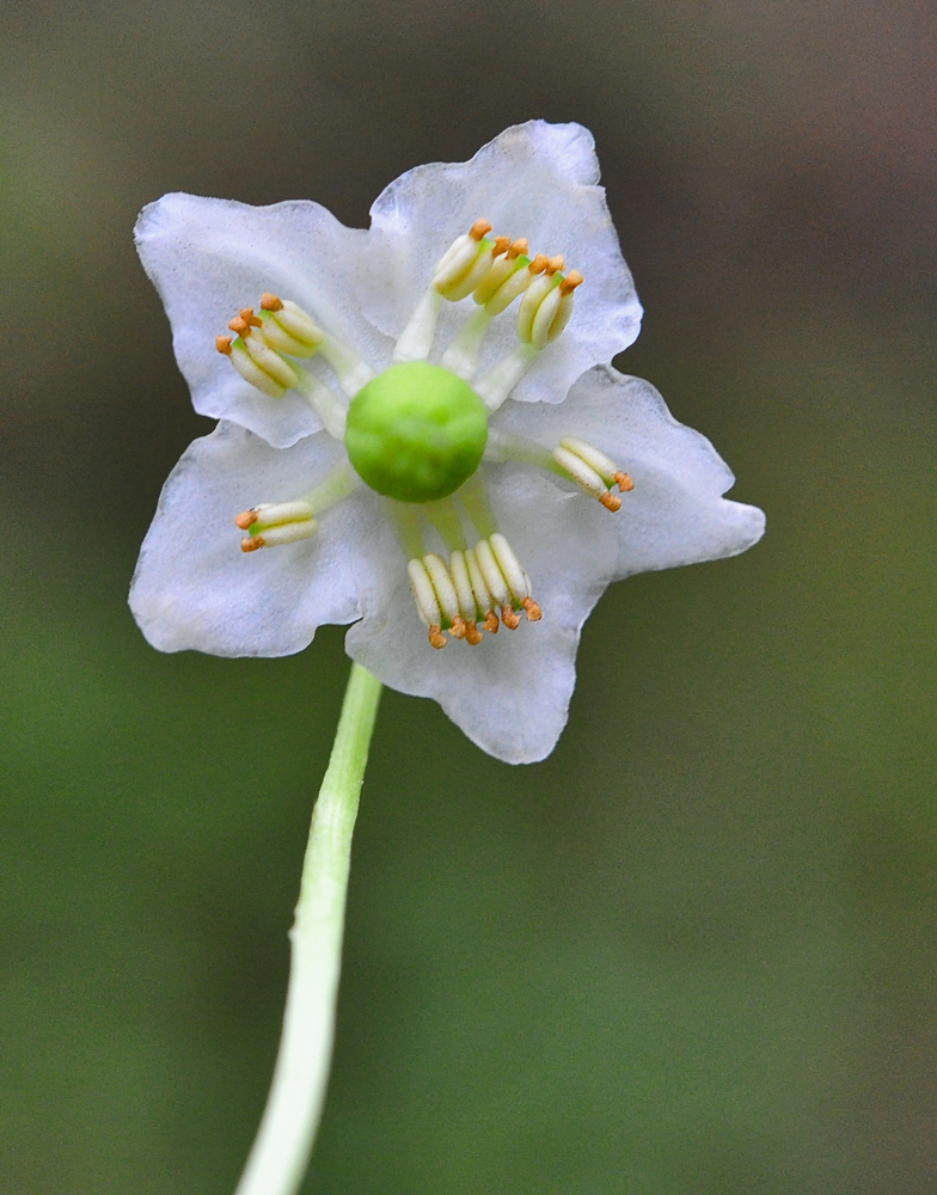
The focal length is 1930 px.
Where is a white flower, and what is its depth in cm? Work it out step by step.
Location: (379, 433)
Edges: (279, 203), (565, 715)
Apparent size = √((565 - 279)² + (715 - 203)²) = 586 px
Actual size ≈ 1.6 cm
Distance = focal length × actual size / apparent size = 1930 × 1.6 / 586 = 5.3 cm
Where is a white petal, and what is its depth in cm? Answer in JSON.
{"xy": [506, 661], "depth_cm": 5.2}
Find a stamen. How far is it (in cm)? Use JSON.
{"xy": [530, 322], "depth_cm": 5.1}
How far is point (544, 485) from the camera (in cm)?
5.3
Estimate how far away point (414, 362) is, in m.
0.052
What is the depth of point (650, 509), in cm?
5.2
